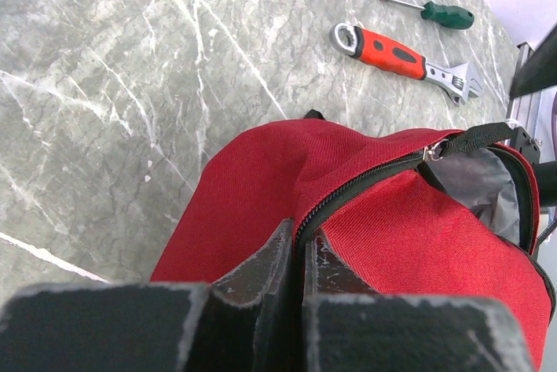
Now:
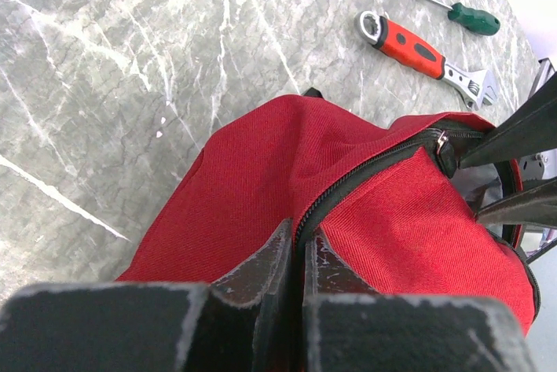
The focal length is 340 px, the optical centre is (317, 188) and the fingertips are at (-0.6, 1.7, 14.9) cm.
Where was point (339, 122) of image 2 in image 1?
[335, 136]
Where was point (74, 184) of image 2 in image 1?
[66, 243]
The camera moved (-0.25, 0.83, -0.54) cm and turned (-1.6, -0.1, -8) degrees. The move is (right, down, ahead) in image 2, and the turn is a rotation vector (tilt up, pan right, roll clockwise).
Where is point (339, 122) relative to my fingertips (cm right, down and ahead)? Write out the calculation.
In image 1: (335, 136)
Lens distortion: small
Corrected for the turn = (335, 136) rotated by (1.6, 0.1, 8) degrees = (343, 129)
Shift in y = 129 - 122 = 7 px, too small to triangulate
Estimated depth ≈ 20.7 cm
Right of the camera = (x - centre x) × depth / focal length = (339 - 317) × 20.7 / 340 = 1.3 cm
Down from the camera = (y - centre y) × depth / focal length = (122 - 188) × 20.7 / 340 = -4.0 cm
From the fingertips = (right, down, depth) - fingertips = (1.3, -4.0, 20.7) - (-0.6, 1.7, 14.9) = (1.9, -5.7, 5.8) cm
Is that point where the fingertips would close? no
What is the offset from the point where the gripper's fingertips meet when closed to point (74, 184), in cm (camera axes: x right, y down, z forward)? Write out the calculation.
In image 1: (66, 243)
Lens distortion: small
Corrected for the turn = (66, 243) rotated by (1.6, 0.1, 8) degrees = (63, 198)
Shift in y = 198 - 184 = 14 px
Pixels from centre = 198 - 188 = 10 px
Depth = (focal length × move down - pixels from centre × move ahead) / shift = (340 × 0.83 - 10 × (-0.54)) / 14 = (282.2 - (-5.4)) / 14 = 287.6 / 14 = 20.5 cm
Right of the camera ≈ -14.8 cm
Down from the camera ≈ -0.2 cm
From the fingertips = (right, down, depth) - fingertips = (-14.8, -0.2, 20.5) - (-0.6, 1.7, 14.9) = (-14.2, -1.9, 5.6) cm
Is that point where the fingertips would close? no
